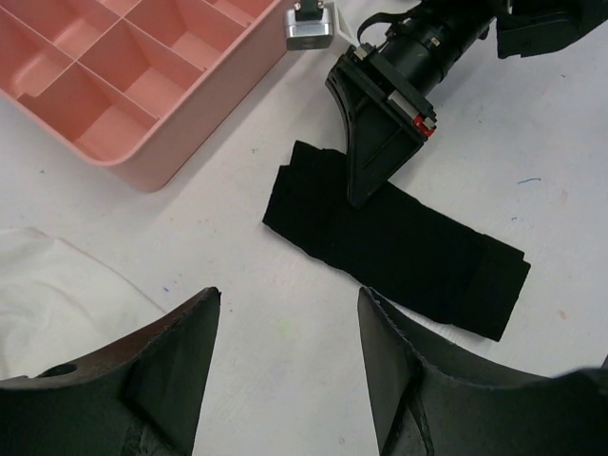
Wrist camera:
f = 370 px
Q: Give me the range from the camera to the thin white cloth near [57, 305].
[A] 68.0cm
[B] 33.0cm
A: [B] 33.0cm
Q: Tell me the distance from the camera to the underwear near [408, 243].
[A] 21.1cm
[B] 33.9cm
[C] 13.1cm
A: [B] 33.9cm
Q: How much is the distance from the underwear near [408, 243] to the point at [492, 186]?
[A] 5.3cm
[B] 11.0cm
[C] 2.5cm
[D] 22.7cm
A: [B] 11.0cm
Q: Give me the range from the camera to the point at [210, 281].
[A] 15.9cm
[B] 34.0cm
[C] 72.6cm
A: [B] 34.0cm
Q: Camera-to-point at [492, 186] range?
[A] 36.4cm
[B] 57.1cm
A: [A] 36.4cm
